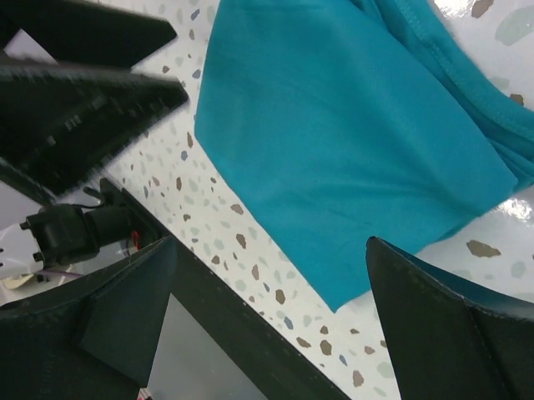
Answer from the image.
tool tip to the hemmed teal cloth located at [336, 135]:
11.4 cm.
